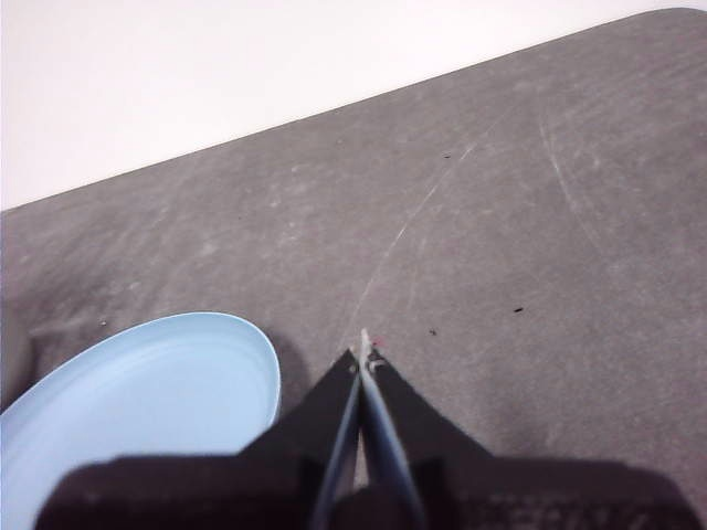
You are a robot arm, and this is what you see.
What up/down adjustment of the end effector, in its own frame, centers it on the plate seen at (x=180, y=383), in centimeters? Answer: You need 11.7 cm down.
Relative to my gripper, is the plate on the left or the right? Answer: left
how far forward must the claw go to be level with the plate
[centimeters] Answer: 15.8 cm along the approach axis.
